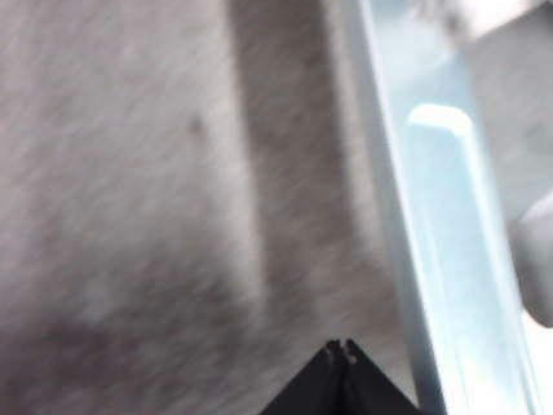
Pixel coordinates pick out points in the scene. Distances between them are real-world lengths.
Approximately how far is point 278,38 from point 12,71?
73mm

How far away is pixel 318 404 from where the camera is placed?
9.6 centimetres

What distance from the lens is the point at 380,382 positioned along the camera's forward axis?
0.340ft

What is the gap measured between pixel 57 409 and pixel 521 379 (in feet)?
0.305

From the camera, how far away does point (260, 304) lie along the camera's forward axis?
0.146 m

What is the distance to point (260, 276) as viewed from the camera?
0.487 feet

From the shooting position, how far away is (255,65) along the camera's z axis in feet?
0.536

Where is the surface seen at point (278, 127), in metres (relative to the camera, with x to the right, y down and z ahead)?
(0.001, -0.022, 0.163)

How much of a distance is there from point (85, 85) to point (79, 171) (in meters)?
0.019

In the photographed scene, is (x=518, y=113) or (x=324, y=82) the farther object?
(x=518, y=113)

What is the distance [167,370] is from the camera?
0.129 meters

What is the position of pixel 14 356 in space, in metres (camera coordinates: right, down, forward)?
(-0.048, 0.027, 0.113)

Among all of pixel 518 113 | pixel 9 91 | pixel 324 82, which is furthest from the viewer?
pixel 518 113

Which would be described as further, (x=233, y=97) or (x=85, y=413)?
(x=233, y=97)

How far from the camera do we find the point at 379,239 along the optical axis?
0.177 m

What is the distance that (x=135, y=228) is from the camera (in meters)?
0.132

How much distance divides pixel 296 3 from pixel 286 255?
7.7 centimetres

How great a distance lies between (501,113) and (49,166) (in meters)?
0.168

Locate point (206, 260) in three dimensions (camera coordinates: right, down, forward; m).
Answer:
(-0.016, 0.013, 0.140)

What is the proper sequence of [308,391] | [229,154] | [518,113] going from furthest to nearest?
[518,113], [229,154], [308,391]

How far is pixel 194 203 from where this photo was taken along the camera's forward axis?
14.2cm

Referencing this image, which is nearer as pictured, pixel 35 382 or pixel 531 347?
pixel 35 382
